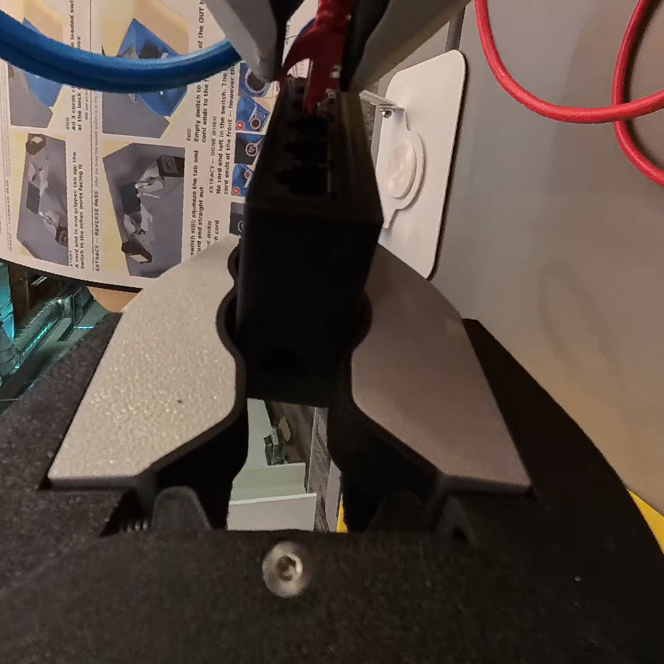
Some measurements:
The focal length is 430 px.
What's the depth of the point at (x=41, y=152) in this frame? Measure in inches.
Approximately 14.7 inches.
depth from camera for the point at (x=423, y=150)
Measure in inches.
It's 17.0 inches away.
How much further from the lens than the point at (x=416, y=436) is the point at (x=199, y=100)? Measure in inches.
Something like 10.5 inches.
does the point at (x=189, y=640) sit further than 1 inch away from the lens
yes
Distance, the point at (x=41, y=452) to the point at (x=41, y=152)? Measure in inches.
They're about 17.3 inches apart.
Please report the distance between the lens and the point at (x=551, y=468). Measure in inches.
About 2.8 inches from the camera.
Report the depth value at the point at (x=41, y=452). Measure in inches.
I'd say 2.6 inches.
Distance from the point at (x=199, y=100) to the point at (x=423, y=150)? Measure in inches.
My estimate is 9.0 inches.
